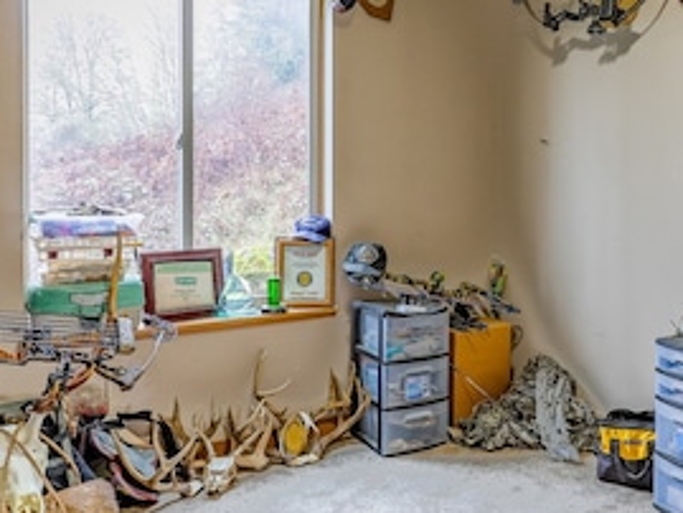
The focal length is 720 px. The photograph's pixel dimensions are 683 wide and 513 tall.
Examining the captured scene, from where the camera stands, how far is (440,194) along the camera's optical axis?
405 cm

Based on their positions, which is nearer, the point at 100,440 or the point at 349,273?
the point at 100,440

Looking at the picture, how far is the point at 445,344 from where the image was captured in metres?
3.61

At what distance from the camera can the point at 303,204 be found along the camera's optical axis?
3865 mm

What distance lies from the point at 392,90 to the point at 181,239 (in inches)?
51.6

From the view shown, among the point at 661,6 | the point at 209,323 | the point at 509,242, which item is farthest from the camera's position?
the point at 509,242

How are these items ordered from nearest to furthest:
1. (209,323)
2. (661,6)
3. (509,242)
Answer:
(661,6) < (209,323) < (509,242)

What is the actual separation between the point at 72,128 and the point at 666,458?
283 cm

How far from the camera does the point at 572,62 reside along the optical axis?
3.55 m

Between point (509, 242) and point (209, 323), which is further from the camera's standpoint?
point (509, 242)

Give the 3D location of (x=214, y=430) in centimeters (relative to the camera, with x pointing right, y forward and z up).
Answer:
(-54, 357, -78)

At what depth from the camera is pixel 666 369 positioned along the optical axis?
2.68m

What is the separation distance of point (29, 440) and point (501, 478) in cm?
179

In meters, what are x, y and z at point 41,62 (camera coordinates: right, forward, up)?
(-1.22, 3.29, 0.83)

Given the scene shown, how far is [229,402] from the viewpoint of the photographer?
3.61 meters

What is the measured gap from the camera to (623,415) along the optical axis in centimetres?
328

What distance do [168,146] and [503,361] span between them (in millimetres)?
1987

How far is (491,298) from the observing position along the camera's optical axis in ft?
13.4

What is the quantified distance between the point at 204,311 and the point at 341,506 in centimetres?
112

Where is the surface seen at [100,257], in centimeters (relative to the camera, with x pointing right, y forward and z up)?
(-93, 317, 1)

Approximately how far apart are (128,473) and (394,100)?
2.14 meters

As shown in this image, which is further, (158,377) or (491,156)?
(491,156)

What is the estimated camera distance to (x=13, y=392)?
325 cm
